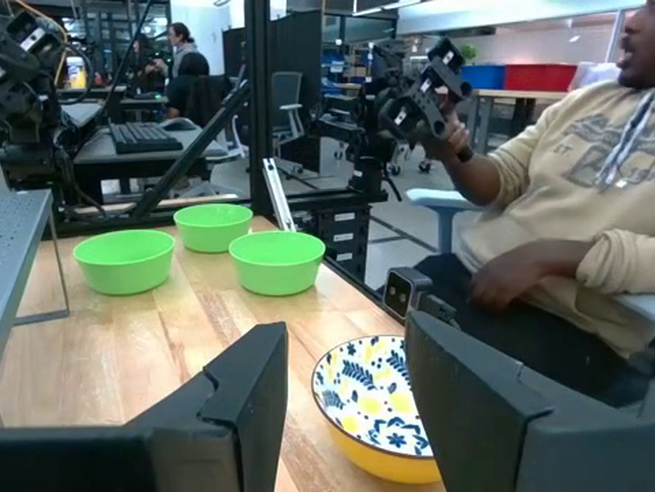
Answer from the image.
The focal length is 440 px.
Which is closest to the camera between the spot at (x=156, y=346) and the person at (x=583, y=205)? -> spot at (x=156, y=346)
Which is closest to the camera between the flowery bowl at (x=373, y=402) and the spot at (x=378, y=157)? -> flowery bowl at (x=373, y=402)
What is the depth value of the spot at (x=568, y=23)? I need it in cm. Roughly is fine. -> 346
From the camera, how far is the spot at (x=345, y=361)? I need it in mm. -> 327
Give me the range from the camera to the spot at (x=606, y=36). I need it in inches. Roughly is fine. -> 133
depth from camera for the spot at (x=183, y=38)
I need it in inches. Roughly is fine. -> 119
